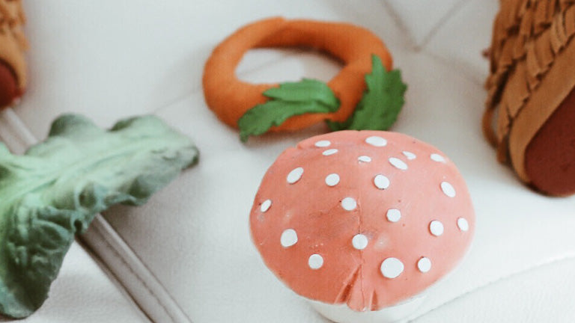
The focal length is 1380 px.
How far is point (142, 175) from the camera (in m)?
0.481
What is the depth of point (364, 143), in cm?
44.4
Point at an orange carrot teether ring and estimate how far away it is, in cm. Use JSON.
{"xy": [303, 92], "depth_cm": 50.5}
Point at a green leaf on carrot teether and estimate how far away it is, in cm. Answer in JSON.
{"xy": [287, 105], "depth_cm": 50.2}
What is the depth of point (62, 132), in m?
0.500
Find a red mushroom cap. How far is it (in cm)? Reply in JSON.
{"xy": [361, 218], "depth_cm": 42.1}
